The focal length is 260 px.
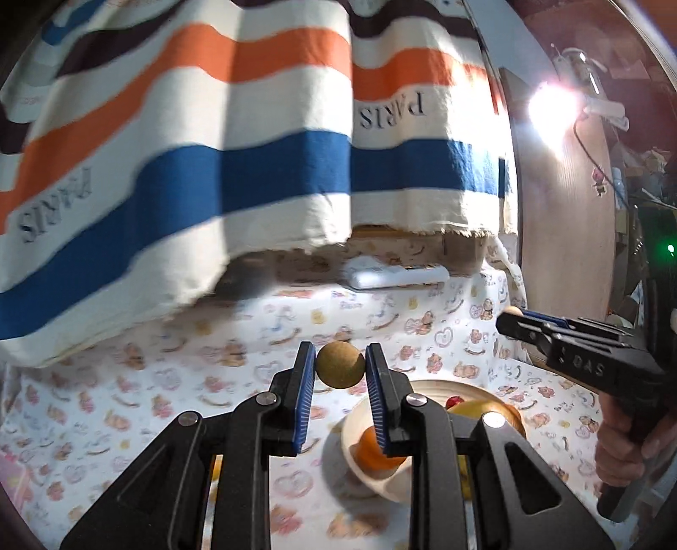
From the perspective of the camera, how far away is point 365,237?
0.457 meters

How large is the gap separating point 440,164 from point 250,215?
219mm

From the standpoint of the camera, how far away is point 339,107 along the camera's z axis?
8.59 inches

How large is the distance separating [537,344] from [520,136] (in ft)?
1.444

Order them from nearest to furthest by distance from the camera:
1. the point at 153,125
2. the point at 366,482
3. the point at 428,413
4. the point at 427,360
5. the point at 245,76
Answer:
the point at 428,413 → the point at 153,125 → the point at 366,482 → the point at 245,76 → the point at 427,360

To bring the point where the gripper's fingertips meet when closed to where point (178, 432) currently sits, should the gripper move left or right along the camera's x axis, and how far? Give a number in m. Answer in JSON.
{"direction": "left", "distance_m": 0.046}

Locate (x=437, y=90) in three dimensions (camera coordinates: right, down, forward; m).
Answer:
(0.123, -0.235, 0.236)

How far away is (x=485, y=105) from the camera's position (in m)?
0.256

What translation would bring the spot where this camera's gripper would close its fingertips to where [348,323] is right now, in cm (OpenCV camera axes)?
(1.4, 1.5, 18.3)

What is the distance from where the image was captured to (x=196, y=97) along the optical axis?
0.146m

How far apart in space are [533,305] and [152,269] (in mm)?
549

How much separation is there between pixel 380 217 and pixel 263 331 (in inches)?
8.67

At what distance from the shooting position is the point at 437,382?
0.304 m

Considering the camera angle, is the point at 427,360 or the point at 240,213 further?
the point at 427,360

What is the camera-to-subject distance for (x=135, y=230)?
0.148 metres

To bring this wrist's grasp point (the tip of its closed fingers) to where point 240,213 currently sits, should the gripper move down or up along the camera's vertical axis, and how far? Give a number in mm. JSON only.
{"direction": "up", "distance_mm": 101}

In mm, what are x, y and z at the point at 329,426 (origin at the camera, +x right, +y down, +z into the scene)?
(-9, 167, 268)

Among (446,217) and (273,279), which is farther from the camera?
(273,279)

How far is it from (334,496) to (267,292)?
0.233 m

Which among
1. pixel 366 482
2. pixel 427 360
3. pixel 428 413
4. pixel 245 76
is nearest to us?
pixel 428 413

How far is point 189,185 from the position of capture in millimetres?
155

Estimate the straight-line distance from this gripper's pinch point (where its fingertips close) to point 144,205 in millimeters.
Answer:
162

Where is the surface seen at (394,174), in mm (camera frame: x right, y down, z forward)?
(77, -145, 323)

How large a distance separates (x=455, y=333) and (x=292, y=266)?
0.276 metres

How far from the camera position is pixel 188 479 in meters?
0.042

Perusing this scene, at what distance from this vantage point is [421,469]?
48 mm
